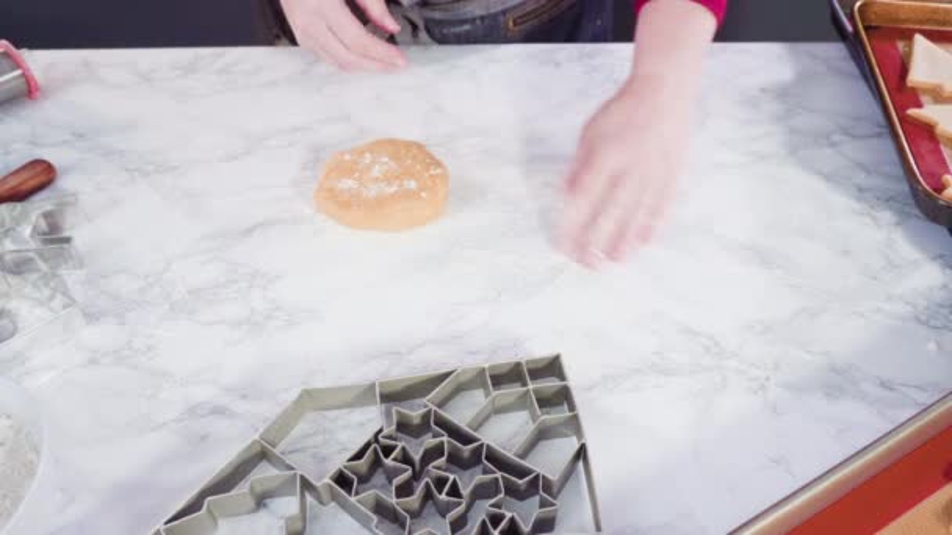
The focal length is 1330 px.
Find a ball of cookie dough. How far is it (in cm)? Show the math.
Position in the image: (384, 186)
Edges: (315, 191), (448, 182)
Span in the image = sqrt((448 - 315)^2 + (191 - 182)^2) = 133 px
True span: about 12.5 cm
Depth = focal length * true span / span in the image = 1330 * 12.5 / 133 = 125.0 cm
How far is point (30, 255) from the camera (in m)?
1.18
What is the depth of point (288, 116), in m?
1.40
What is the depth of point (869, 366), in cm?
114.0
